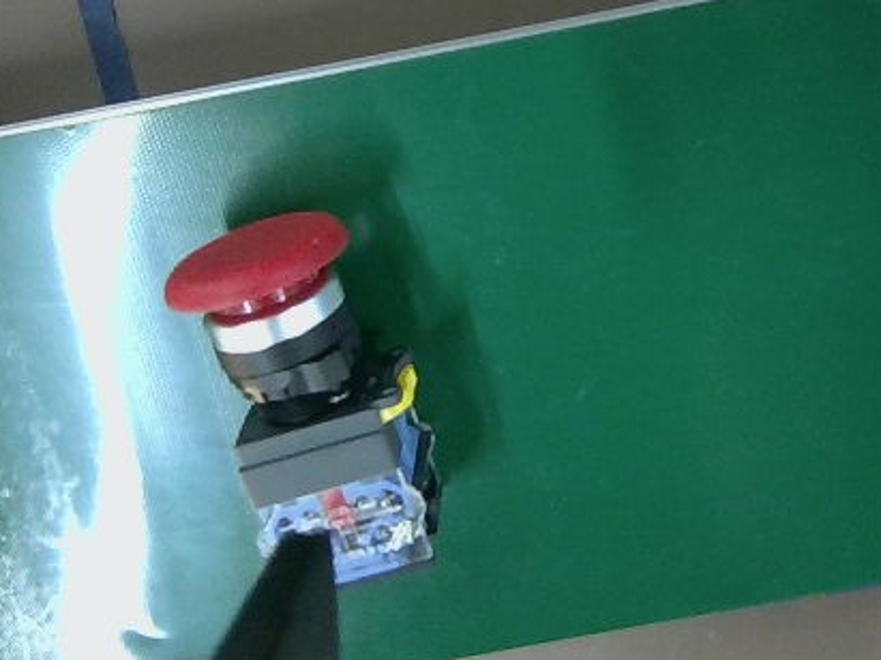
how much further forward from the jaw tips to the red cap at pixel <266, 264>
4.5 cm from the fingertips.
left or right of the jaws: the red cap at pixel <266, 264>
That's left.
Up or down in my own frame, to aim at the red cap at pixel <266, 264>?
Head up to aim at the red cap at pixel <266, 264>.
